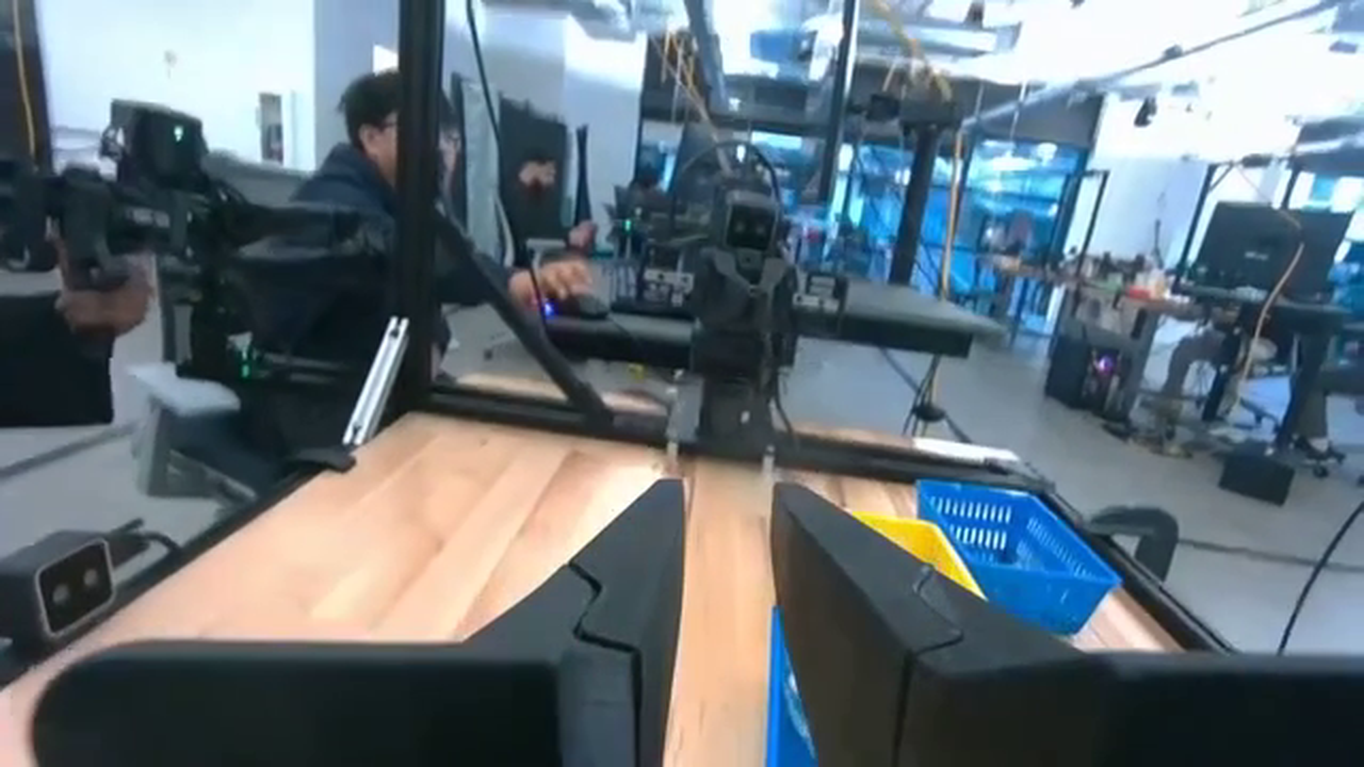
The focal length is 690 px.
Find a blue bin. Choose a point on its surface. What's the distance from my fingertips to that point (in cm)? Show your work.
Where the fingertips would meet: at (742, 505), depth ≈ 10.9 cm
Blue bin: at (1053, 595), depth ≈ 49.7 cm
Forward = object depth - fingertip depth = 49.7 - 10.9 = 38.8 cm
Right of the fingertips ≈ 26.3 cm
Down from the fingertips ≈ 13.2 cm
Distance = sqrt(forward^2 + right^2 + down^2) = sqrt(38.8^2 + 26.3^2 + 13.2^2) = 48.7 cm
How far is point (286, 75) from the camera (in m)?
4.00
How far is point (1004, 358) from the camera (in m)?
5.43
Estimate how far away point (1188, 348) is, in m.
4.08
